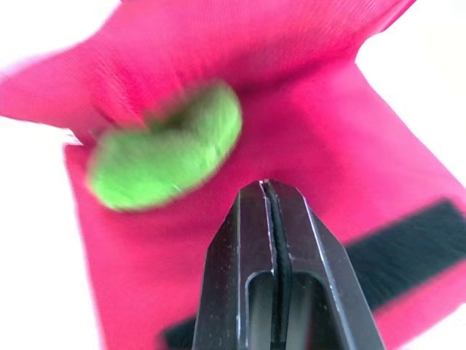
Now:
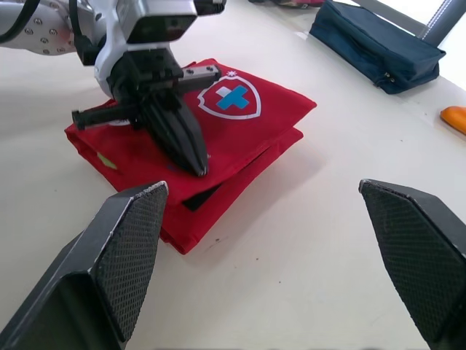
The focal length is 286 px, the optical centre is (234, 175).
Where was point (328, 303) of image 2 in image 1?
out of view
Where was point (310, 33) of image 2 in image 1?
out of view
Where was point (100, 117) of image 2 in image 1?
moved
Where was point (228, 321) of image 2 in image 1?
out of view
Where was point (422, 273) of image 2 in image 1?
on the gripper
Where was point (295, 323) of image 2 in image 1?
out of view
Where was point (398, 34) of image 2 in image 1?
out of view
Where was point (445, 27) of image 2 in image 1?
out of view
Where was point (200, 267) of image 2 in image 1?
out of view
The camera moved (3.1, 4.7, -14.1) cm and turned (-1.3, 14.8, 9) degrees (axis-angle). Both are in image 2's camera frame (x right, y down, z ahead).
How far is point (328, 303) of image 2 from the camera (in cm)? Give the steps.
Same point in image 1: out of view, so can't triangulate
Depth by eye ≈ 21.9 cm
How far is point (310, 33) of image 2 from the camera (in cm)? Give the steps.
Same point in image 1: out of view, so can't triangulate
Depth by eye ≈ 55.9 cm
